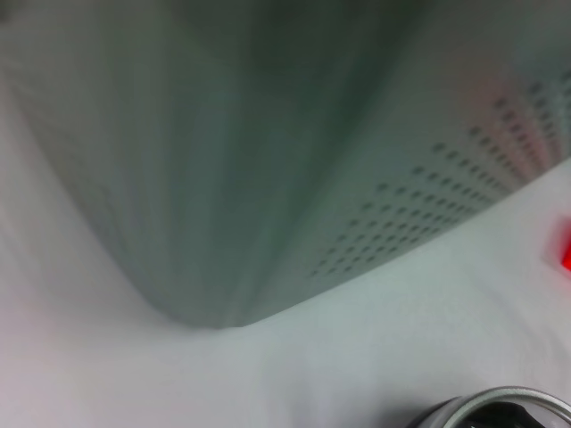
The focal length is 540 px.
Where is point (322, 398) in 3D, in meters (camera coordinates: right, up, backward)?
(0.017, -0.071, -0.216)

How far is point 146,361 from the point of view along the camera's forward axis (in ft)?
0.685

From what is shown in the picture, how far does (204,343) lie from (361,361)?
65 mm

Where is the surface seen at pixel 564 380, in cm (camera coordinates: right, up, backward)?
(12.5, -7.1, -24.0)

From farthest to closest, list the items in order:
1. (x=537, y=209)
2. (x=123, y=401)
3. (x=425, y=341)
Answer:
(x=537, y=209), (x=425, y=341), (x=123, y=401)

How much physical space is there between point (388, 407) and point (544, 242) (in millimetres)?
117

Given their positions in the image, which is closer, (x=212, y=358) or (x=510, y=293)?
(x=212, y=358)

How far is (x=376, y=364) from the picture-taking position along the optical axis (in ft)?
0.741

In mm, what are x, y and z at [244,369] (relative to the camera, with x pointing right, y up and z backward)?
(-14, -60, -215)

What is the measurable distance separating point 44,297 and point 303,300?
102 millimetres

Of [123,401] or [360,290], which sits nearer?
[123,401]

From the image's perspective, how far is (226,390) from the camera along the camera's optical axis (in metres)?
0.210

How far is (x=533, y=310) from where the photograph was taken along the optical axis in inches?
9.90

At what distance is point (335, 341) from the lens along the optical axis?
8.92 inches

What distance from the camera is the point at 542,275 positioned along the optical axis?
260mm

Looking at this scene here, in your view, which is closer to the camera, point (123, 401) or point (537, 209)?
point (123, 401)

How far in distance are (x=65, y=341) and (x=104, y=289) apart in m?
0.024

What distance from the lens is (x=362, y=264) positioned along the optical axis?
21.4 centimetres

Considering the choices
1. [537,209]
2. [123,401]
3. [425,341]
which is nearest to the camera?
[123,401]

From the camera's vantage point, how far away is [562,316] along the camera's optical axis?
25.3cm

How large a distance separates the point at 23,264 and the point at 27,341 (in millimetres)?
31

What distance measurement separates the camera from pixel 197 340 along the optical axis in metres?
0.216

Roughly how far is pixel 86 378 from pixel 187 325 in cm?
4.1
